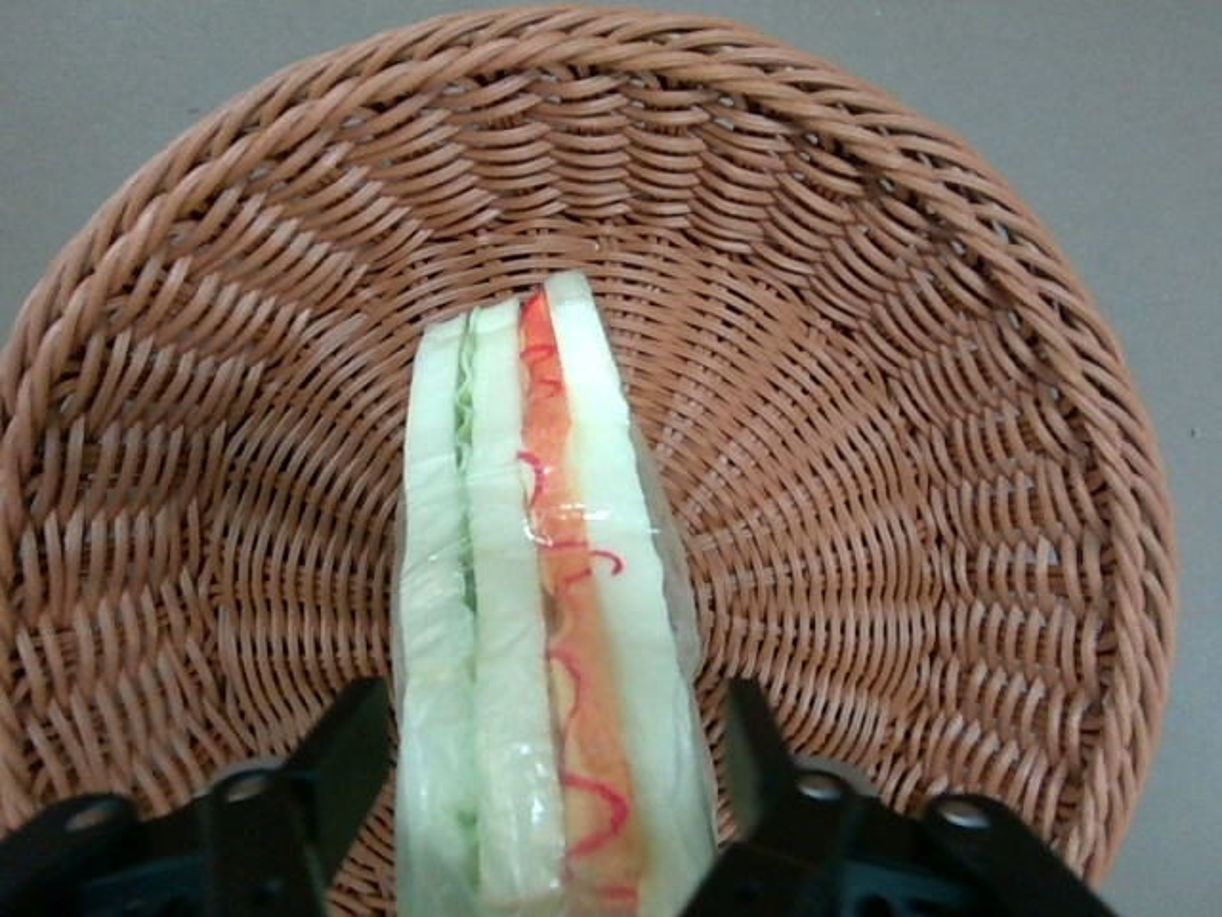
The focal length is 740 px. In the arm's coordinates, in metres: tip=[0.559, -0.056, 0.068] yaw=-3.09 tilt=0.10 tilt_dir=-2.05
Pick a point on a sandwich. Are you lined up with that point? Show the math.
Sandwich: at (545, 633)
Where the gripper would land: (561, 705)
Error right in the picture: about -0.002 m
Error up in the picture: about 0.026 m
Picture right, in the arm's axes = (cos(yaw), sin(yaw)) = (cos(-3.09), sin(-3.09)) = (-0.999, -0.052)
Picture up, in the arm's axes = (-sin(yaw), cos(yaw)) = (0.052, -0.999)
Move = error right * picture right + error up * picture up = -0.002 * (-0.999, -0.052) + 0.026 * (0.052, -0.999) = (0.003, -0.026) m
New position = tip + move = (0.559, -0.056) + (0.003, -0.026) = (0.562, -0.082) m
Length of the move = sqrt(0.003^2 + (-0.026)^2) = 0.026 m
Lined up (within 0.02 m)? 0.026 >= 0.02, so no
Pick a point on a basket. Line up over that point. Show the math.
Basket: at (917, 402)
Where the gripper would land: (561, 705)
Error right in the picture: about 0.104 m
Error up in the picture: about 0.066 m
Picture right, in the arm's axes = (cos(yaw), sin(yaw)) = (cos(-3.09), sin(-3.09)) = (-0.999, -0.052)
Picture up, in the arm's axes = (-sin(yaw), cos(yaw)) = (0.052, -0.999)
Move = error right * picture right + error up * picture up = 0.104 * (-0.999, -0.052) + 0.066 * (0.052, -0.999) = (-0.100, -0.071) m
New position = tip + move = (0.559, -0.056) + (-0.100, -0.071) = (0.459, -0.127) m
Length of the move = sqrt((-0.100)^2 + (-0.071)^2) = 0.123 m
Lined up before the move (within 0.02 m)? 0.123 >= 0.02, so no
